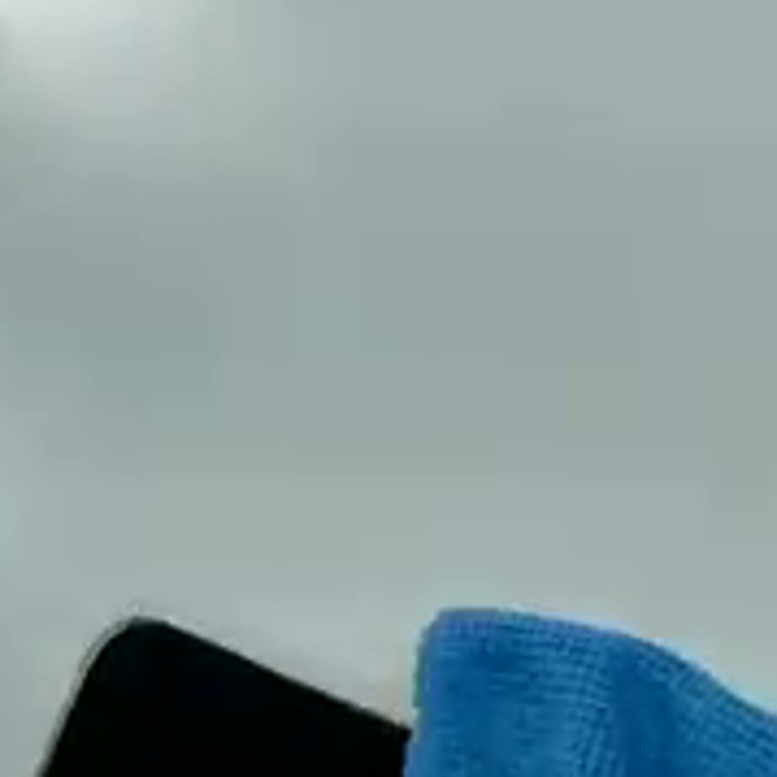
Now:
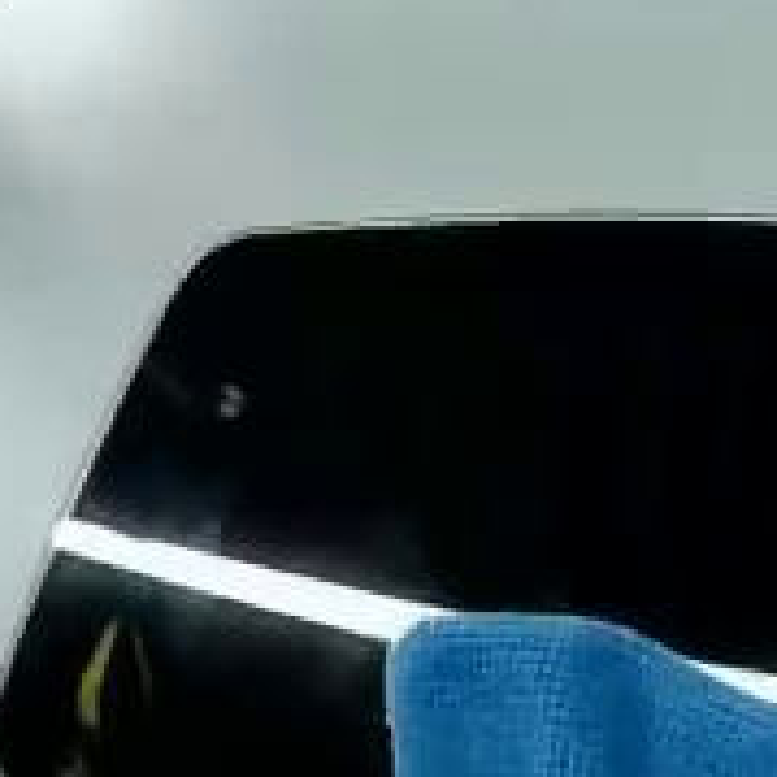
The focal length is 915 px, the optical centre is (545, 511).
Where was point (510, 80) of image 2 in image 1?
[557, 453]
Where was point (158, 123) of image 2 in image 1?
[87, 320]
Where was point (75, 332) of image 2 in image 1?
out of view
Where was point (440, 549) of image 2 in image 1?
out of view
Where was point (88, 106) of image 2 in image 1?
[17, 242]
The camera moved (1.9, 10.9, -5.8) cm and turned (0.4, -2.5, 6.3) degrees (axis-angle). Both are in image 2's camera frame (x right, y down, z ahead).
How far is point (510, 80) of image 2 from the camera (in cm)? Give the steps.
In image 1: (557, 453)
Lens distortion: too large to triangulate
Estimated depth ≈ 23.4 cm
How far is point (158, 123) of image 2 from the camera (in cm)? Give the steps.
In image 1: (87, 320)
Lens distortion: too large to triangulate
Estimated depth ≈ 30.8 cm
